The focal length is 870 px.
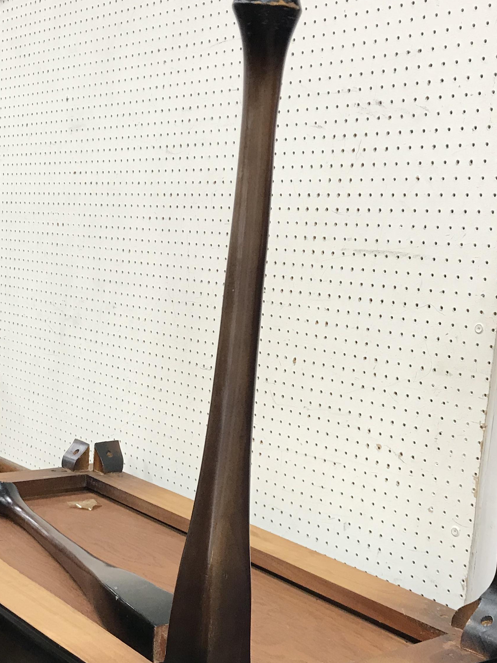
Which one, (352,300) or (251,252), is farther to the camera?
(352,300)

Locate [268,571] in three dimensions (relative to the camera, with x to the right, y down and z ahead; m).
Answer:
(0.03, 0.32, 1.12)

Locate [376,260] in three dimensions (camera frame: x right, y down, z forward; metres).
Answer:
(0.17, -0.09, 1.17)

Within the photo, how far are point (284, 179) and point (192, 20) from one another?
1.17ft

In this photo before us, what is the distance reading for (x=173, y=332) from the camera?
1482mm

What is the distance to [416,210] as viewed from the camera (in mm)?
1122

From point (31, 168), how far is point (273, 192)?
0.71 m

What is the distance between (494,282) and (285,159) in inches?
15.7

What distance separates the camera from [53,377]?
1.78m

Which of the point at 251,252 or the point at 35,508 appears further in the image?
the point at 35,508

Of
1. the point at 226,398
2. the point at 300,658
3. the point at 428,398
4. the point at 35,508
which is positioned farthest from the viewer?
the point at 35,508

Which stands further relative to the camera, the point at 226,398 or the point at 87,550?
the point at 87,550

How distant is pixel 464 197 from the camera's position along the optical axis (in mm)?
1073

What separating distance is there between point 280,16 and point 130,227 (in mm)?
1027

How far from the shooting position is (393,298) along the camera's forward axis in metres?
1.14

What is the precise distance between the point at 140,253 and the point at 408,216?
1.91ft

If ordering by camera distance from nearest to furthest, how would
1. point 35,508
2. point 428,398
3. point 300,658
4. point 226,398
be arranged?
point 226,398, point 300,658, point 428,398, point 35,508

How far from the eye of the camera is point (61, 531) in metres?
1.20

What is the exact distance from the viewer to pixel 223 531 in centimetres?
60

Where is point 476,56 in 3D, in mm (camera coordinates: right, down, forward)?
(262, -316, 1072)

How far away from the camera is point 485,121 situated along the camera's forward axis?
1.06m

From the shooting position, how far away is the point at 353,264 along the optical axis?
3.93ft

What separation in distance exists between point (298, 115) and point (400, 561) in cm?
64
